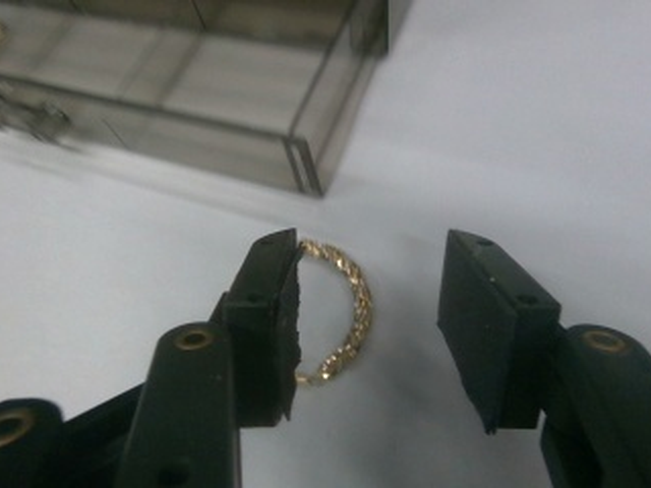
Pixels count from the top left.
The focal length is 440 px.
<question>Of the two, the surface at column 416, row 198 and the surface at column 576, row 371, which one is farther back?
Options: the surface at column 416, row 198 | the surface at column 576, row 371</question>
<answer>the surface at column 416, row 198</answer>
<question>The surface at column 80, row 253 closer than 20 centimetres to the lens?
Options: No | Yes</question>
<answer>Yes</answer>
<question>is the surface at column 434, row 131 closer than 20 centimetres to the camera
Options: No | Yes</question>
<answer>Yes</answer>
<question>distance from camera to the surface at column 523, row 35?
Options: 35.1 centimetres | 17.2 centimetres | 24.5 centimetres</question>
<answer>17.2 centimetres</answer>
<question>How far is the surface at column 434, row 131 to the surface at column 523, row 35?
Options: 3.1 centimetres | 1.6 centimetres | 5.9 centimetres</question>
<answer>5.9 centimetres</answer>
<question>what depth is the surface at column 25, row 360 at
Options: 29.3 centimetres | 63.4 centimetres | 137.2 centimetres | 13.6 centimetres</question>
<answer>13.6 centimetres</answer>
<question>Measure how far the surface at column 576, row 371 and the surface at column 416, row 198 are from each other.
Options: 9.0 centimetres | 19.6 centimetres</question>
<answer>9.0 centimetres</answer>
